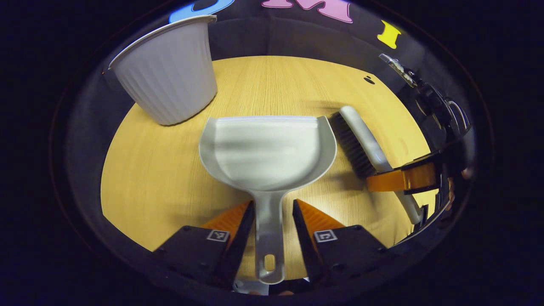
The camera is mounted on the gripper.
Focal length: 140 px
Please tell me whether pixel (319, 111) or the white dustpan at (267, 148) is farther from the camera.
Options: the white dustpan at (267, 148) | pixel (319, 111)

pixel (319, 111)

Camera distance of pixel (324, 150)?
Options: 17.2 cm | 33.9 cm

17.2 cm

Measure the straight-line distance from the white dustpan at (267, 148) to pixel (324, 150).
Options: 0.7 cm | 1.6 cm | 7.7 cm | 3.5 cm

7.7 cm

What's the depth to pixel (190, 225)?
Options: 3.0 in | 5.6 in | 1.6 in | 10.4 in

5.6 in

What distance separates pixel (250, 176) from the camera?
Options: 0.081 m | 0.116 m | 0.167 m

0.167 m

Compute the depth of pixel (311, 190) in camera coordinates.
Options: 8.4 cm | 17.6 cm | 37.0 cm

17.6 cm

